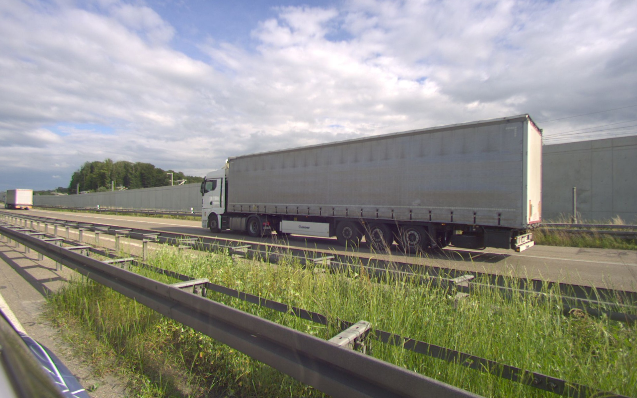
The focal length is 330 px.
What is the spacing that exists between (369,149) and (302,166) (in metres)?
3.36

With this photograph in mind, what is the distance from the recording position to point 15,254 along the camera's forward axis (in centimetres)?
987

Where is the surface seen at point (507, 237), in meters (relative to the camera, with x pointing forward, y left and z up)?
(10.62, -6.23, -1.23)

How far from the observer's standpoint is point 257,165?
1593 cm

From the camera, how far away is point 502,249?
10780 mm

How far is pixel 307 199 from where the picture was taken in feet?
44.6

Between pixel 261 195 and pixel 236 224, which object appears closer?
pixel 261 195

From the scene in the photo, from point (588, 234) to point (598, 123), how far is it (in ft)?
8.30

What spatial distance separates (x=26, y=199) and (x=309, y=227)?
73.9 m

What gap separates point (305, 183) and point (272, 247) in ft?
10.00

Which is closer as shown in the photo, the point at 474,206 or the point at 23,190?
the point at 474,206

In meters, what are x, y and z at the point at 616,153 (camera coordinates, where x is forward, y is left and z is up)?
(7.52, -6.88, 0.99)

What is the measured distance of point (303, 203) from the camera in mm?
13769

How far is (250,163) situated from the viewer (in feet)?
55.0

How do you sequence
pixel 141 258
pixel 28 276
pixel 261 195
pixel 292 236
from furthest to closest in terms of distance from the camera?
1. pixel 261 195
2. pixel 292 236
3. pixel 141 258
4. pixel 28 276

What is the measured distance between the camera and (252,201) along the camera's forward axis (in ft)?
56.0

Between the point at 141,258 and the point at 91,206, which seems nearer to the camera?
the point at 141,258

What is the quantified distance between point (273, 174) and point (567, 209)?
35.5 ft

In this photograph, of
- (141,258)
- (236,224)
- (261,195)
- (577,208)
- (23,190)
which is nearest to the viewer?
(577,208)

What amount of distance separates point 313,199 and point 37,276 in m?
8.82

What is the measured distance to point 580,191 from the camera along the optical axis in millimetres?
7894

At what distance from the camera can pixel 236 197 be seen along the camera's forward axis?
56.2 ft

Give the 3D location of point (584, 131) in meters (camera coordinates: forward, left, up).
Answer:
(7.90, -6.46, 1.55)
